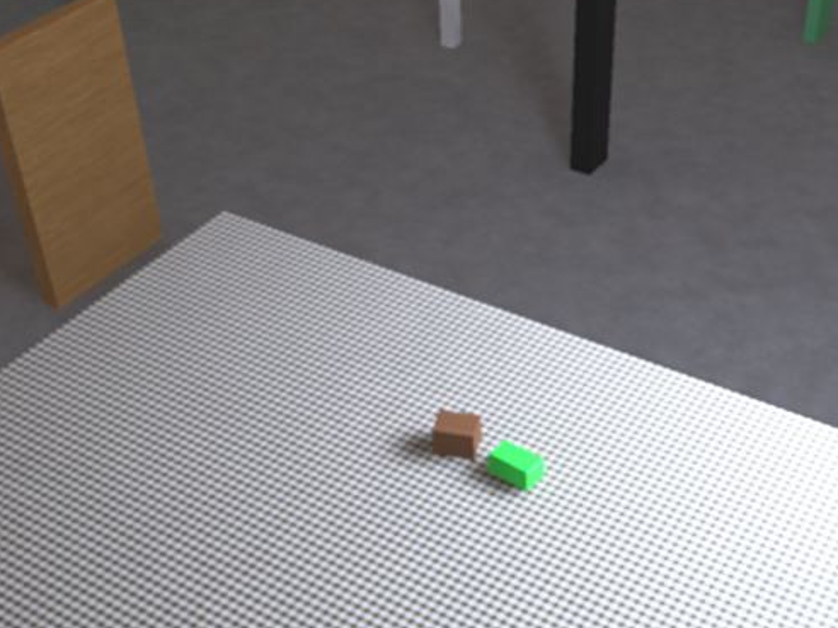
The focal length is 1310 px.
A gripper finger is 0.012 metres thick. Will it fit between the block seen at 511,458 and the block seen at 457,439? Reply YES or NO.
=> YES
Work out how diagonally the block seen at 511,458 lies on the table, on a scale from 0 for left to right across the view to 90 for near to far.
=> ~40 degrees
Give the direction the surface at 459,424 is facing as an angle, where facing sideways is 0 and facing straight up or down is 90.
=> ~89 degrees
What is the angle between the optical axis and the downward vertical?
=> ~53 degrees
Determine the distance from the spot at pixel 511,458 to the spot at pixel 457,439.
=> ~0.055 metres
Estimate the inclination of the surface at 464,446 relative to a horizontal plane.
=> ~90 degrees
